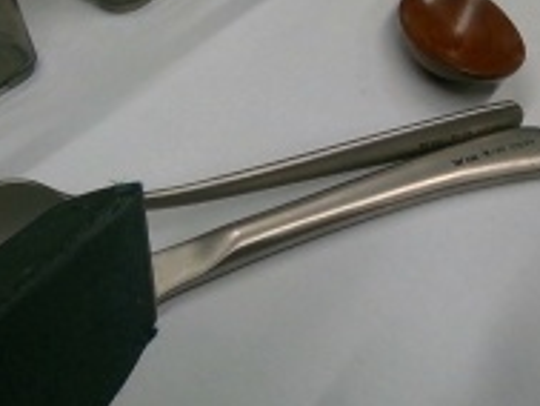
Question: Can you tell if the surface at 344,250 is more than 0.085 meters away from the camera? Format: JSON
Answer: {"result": true}

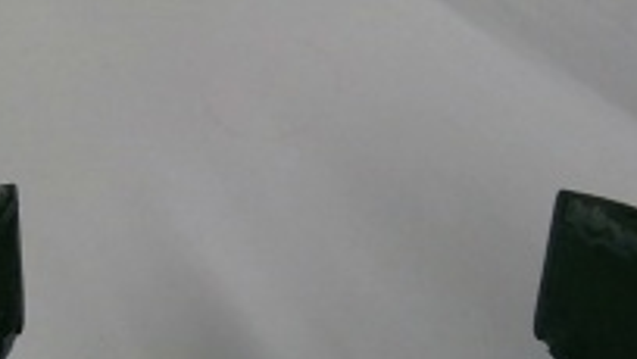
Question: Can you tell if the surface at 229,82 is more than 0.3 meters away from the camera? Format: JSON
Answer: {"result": false}

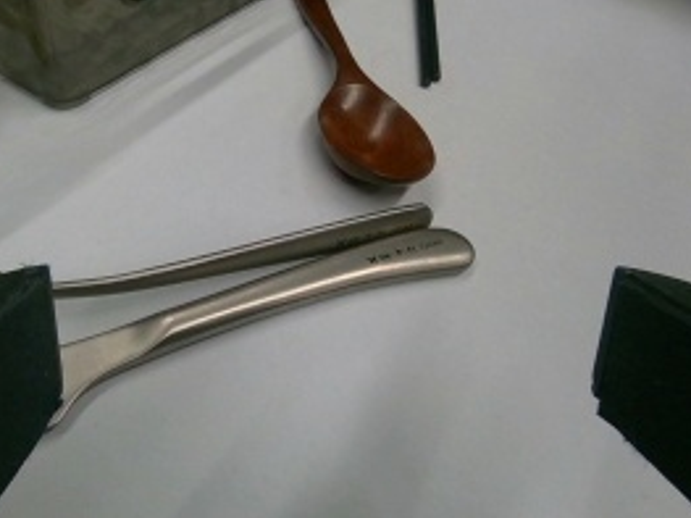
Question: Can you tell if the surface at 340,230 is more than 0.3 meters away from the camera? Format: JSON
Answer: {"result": false}

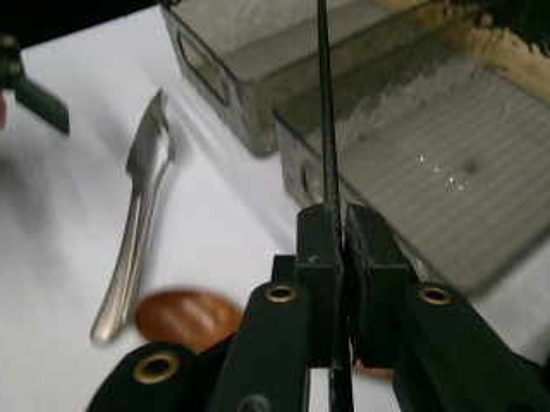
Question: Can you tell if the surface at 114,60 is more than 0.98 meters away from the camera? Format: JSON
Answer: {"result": false}

